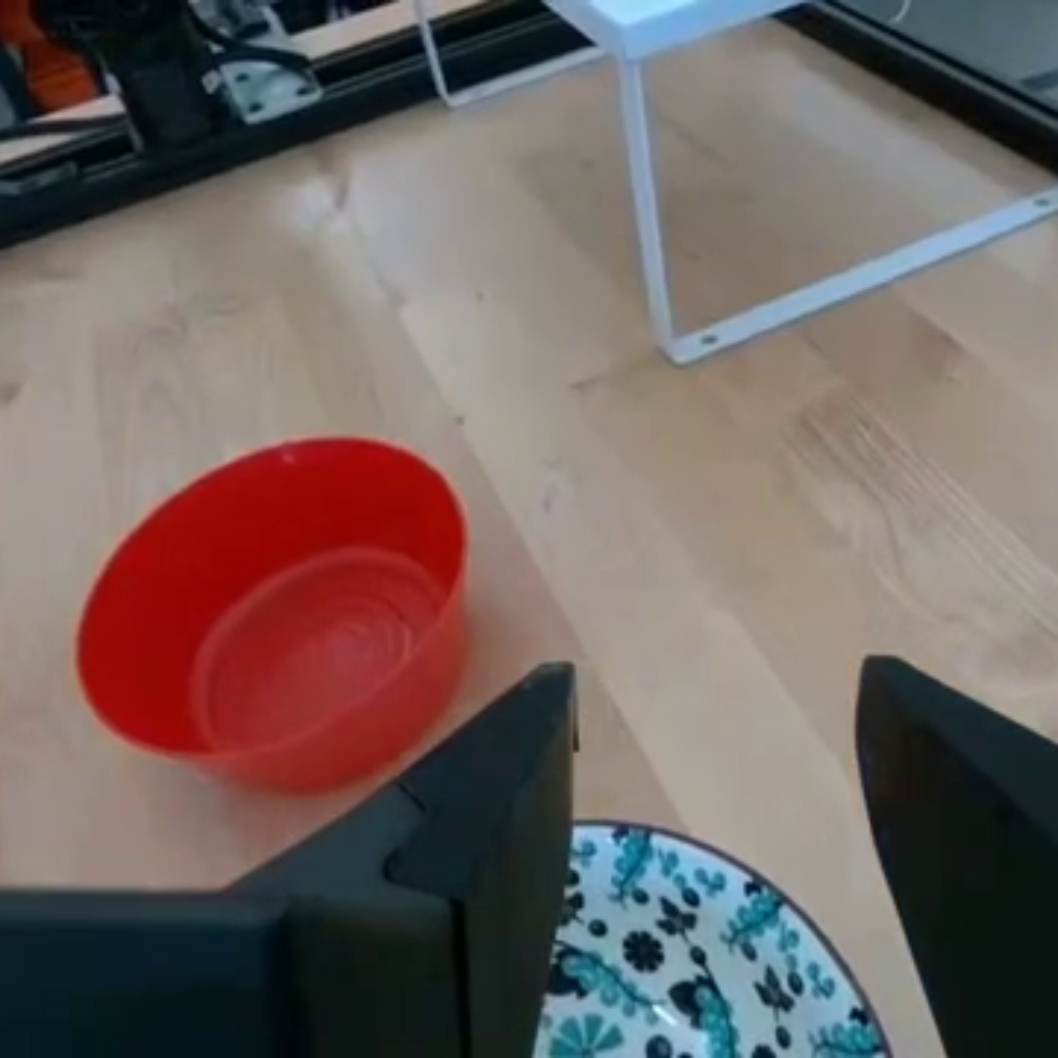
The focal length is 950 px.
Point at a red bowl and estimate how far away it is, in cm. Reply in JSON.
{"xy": [274, 627], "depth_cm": 32.3}
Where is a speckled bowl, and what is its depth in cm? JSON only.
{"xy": [700, 974], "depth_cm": 20.5}
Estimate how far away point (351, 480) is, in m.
0.32
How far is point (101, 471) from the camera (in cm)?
39.9
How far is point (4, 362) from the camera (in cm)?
46.7
